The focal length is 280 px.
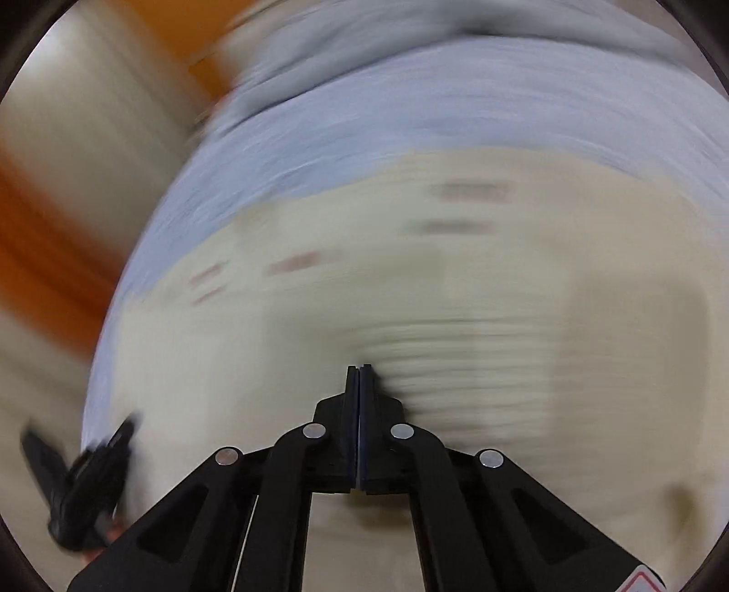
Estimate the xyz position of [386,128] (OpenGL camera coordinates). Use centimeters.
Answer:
(2.1, 18.1, -24.5)

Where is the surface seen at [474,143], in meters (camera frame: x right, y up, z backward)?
(0.085, 0.128, -0.183)

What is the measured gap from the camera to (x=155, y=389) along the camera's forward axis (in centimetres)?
20.4

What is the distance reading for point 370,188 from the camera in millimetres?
202

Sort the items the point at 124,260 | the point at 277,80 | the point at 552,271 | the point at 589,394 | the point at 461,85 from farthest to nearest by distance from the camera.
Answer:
1. the point at 124,260
2. the point at 277,80
3. the point at 461,85
4. the point at 552,271
5. the point at 589,394

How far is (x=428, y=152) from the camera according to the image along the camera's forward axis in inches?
7.76

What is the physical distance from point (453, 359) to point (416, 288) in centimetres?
4.3

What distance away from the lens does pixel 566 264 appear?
115mm

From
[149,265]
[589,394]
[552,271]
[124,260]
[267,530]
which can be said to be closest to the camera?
[267,530]

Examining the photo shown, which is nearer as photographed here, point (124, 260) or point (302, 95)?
point (302, 95)

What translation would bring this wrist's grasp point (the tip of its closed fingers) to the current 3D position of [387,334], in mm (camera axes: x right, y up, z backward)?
(9, 23, -10)

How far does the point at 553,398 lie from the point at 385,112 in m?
0.317

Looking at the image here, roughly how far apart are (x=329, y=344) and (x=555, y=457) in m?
0.123

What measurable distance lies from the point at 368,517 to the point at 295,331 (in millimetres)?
110

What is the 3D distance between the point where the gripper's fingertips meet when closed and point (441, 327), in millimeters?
44

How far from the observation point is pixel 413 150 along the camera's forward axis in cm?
20.6

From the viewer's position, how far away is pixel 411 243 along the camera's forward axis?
6.31 inches

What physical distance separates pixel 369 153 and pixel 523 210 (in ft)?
0.496

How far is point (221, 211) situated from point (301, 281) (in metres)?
0.216

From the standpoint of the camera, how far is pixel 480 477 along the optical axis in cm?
6.1

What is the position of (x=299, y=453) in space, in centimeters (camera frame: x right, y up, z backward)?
(-1.8, -4.0, -6.8)

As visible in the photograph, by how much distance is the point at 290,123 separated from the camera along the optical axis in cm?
39.1

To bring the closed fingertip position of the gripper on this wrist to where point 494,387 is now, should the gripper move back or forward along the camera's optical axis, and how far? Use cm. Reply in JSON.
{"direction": "back", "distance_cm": 2.3}

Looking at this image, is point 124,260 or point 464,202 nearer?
point 464,202

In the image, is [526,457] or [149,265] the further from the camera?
[149,265]

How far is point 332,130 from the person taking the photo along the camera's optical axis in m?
0.296

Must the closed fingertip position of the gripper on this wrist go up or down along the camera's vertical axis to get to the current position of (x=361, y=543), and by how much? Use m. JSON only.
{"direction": "down", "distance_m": 0.068}
